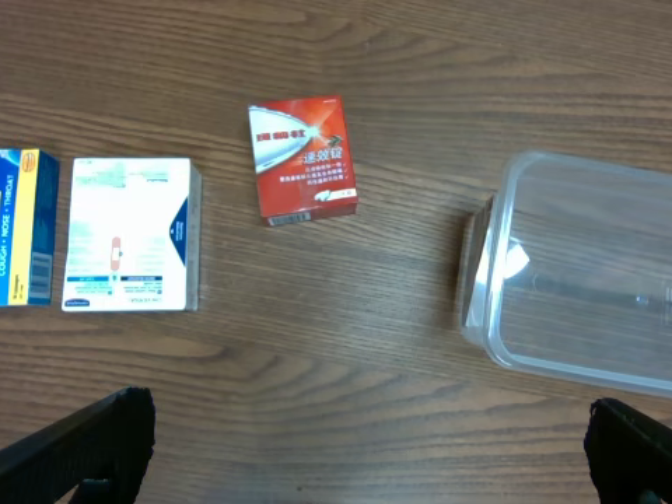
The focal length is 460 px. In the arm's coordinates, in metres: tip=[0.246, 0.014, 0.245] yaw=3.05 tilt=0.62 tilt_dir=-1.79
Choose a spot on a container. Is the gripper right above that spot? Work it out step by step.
Container: at (623, 258)
Going straight down, the gripper lands at: (335, 351)
Error right in the image: about 0.237 m
Error up in the image: about 0.076 m
Image right, in the arm's axes = (cos(yaw), sin(yaw)) = (cos(3.05), sin(3.05)) = (-0.996, 0.091)
Image up, in the arm's axes = (-sin(yaw), cos(yaw)) = (-0.091, -0.996)
Move = error right * image right + error up * image up = 0.237 * (-0.996, 0.091) + 0.076 * (-0.091, -0.996) = (-0.243, -0.054) m
Goal = tip + move = (0.246, 0.014) + (-0.243, -0.054) = (0.003, -0.040) m
Distance to move = sqrt((-0.243)^2 + (-0.054)^2) = 0.249 m
Lined up (within 0.02 m)? 0.249 >= 0.02, so no
